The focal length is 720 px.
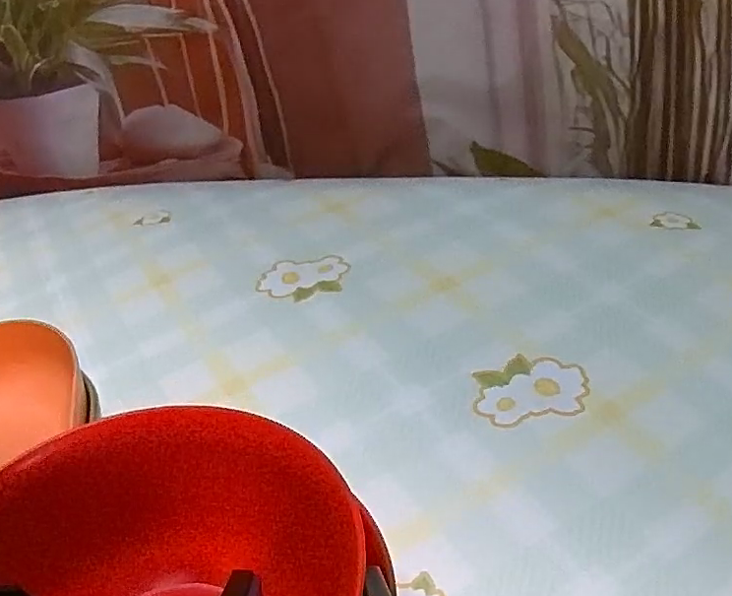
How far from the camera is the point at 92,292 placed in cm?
39.1

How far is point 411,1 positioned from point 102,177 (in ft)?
1.014

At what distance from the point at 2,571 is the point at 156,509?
4.4cm

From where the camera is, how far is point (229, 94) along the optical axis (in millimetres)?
536

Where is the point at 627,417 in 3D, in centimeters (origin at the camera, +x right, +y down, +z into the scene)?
(9.8, 4.2, 26.1)

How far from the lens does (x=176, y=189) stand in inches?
19.48

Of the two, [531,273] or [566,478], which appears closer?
[566,478]

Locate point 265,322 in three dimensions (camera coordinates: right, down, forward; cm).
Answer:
(-4.7, 1.1, 34.1)

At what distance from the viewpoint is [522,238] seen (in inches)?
14.54

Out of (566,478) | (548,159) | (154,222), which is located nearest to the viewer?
(566,478)

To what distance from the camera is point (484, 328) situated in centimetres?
31.4

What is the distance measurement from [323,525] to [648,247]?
25.9cm

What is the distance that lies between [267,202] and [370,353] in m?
0.170

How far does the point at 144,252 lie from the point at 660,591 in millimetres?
331

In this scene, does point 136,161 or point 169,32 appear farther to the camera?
point 136,161

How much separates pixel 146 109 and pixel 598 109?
0.341 meters

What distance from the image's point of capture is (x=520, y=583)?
21.2cm

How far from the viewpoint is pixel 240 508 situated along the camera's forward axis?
0.567ft

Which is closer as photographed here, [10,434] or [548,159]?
[10,434]

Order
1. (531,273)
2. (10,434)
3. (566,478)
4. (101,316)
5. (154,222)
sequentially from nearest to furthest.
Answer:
(566,478) < (10,434) < (531,273) < (101,316) < (154,222)

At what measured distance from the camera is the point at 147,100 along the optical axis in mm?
552

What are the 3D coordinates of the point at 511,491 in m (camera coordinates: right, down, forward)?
(0.051, 0.065, 0.243)

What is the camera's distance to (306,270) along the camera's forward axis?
0.372 meters
